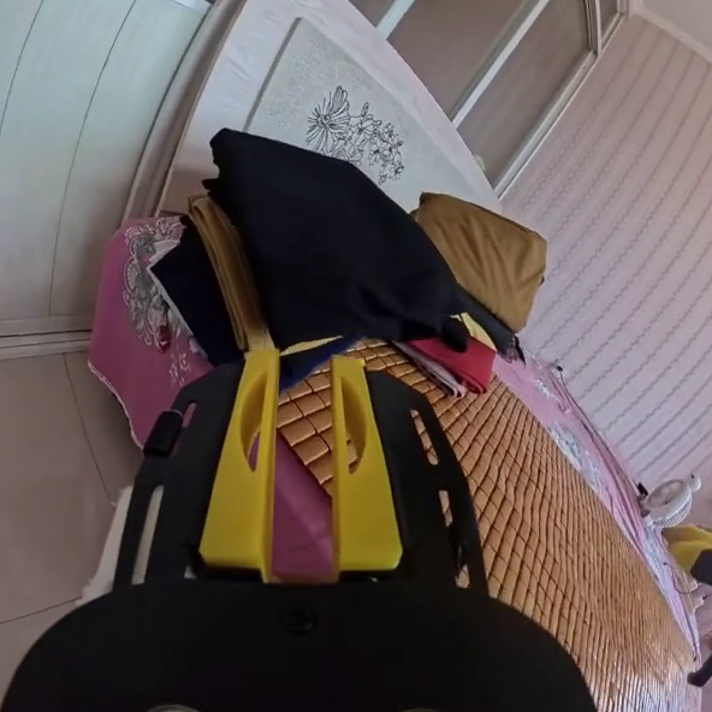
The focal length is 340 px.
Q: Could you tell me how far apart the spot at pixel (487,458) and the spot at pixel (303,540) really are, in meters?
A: 0.44 meters
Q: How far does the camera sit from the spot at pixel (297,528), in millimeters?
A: 375 millimeters
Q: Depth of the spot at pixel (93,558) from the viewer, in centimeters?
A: 54 centimeters
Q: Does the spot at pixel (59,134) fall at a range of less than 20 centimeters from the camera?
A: no
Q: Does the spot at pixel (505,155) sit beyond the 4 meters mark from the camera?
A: no
